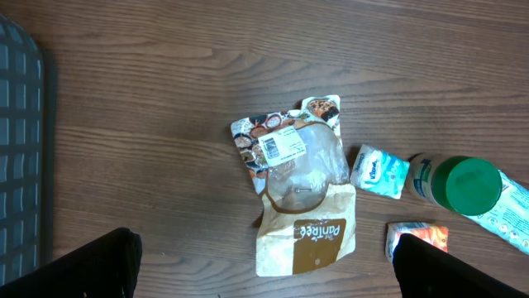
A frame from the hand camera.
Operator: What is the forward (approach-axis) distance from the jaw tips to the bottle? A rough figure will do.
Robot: 18 cm
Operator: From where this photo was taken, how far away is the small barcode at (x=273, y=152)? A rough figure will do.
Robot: 32 cm
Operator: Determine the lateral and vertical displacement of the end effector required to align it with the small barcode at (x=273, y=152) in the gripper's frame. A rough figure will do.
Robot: 1 cm right, 7 cm down
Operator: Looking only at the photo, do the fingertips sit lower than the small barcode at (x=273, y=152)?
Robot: yes
